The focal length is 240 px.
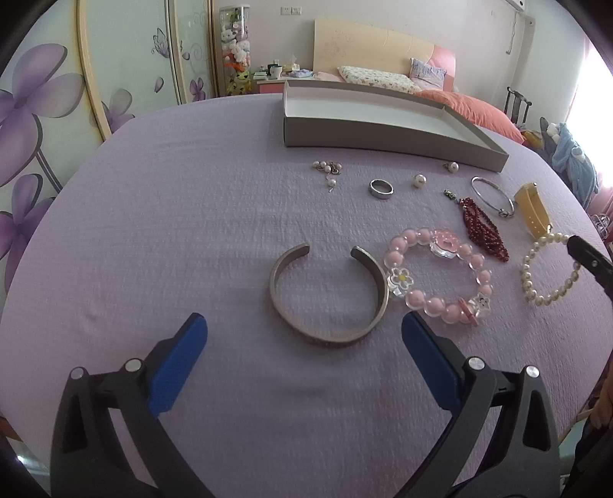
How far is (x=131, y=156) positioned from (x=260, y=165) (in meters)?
0.203

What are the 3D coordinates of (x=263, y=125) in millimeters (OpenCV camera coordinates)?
(-55, -160, 271)

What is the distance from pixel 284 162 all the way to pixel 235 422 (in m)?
0.211

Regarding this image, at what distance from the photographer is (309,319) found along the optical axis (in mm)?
123

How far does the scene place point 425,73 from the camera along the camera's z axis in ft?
5.022

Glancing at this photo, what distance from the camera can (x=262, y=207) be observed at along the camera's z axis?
17.5 cm

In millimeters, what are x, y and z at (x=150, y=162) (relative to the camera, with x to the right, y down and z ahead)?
(-185, -103, 222)

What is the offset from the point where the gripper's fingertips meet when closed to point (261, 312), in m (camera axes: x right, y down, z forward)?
(-0.024, 0.000, -0.006)

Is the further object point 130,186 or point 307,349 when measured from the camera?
point 130,186

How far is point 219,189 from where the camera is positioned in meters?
0.188

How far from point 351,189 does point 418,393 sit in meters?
0.162

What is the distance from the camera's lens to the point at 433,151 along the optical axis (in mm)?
238

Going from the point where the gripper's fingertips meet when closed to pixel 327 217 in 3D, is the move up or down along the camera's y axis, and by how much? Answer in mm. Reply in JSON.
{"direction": "up", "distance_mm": 58}

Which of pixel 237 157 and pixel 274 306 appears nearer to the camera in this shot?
pixel 274 306

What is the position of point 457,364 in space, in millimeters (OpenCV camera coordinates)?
(54, 41, 63)

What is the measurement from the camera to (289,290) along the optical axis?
13.4 cm

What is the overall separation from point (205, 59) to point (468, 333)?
2.187 meters

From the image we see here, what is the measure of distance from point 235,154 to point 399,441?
0.270 meters

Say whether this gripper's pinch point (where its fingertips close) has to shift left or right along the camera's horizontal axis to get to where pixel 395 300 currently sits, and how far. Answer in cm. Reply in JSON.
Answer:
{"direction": "right", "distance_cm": 5.4}

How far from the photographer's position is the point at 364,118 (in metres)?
0.301

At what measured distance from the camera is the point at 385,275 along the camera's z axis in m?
0.140

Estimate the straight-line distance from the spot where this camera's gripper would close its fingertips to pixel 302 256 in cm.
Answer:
3.5

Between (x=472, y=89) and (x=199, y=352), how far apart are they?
3212 millimetres

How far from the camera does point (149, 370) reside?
0.059m

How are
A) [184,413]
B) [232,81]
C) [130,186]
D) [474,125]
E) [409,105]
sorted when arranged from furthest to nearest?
[232,81], [409,105], [474,125], [130,186], [184,413]

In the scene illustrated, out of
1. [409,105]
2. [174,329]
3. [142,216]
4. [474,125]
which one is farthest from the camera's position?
[409,105]

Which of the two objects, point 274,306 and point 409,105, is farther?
point 409,105
